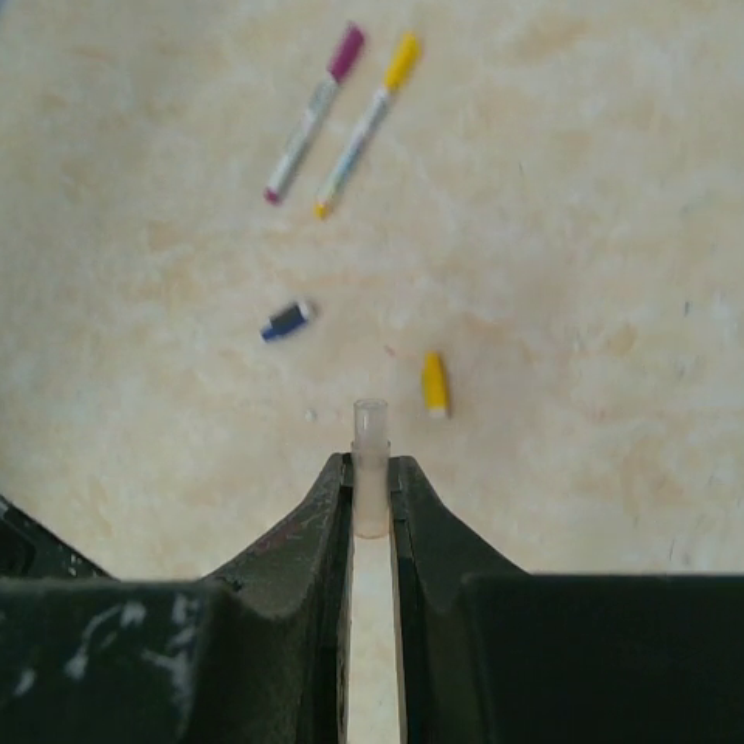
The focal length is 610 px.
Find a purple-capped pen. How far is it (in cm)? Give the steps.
Location: (347, 50)
Endpoints: (270, 200), (358, 29)
Size in the image = √((358 − 270)² + (200 − 29)²) = 192 px
True size ≈ 13.8 cm
Distance from the camera = focal length × true size ÷ size in the image = 610 × 13.8 ÷ 192 = 43.8 cm
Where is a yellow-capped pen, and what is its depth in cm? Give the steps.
Location: (402, 62)
Endpoints: (320, 215), (416, 37)
Size in the image = √((416 − 320)² + (215 − 37)²) = 202 px
True size ≈ 13.9 cm
Distance from the camera = focal length × true size ÷ size in the image = 610 × 13.9 ÷ 202 = 42.0 cm
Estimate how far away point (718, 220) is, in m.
0.335
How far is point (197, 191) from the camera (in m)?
0.468
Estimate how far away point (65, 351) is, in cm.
48.7
